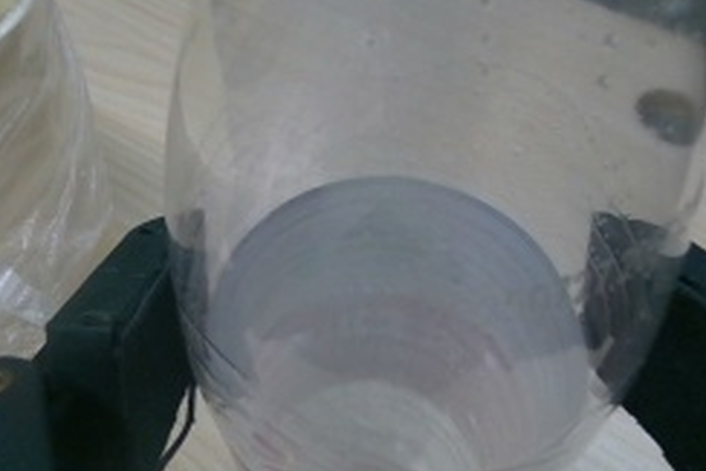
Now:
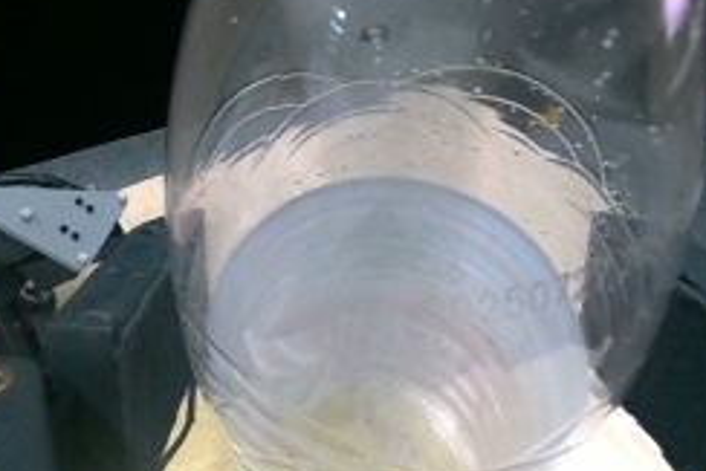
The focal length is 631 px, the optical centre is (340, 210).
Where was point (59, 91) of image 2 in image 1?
out of view
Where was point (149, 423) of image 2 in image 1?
on the gripper
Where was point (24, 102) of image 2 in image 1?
out of view
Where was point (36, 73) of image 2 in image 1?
out of view
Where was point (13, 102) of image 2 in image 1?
out of view
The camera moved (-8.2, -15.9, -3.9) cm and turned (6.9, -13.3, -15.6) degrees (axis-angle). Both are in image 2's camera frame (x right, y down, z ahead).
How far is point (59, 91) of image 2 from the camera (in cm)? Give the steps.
In image 1: out of view, so can't triangulate
Depth ≈ 76.3 cm
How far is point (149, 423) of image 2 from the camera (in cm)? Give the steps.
In image 1: it moves with the camera, so can't triangulate
Depth ≈ 7.4 cm
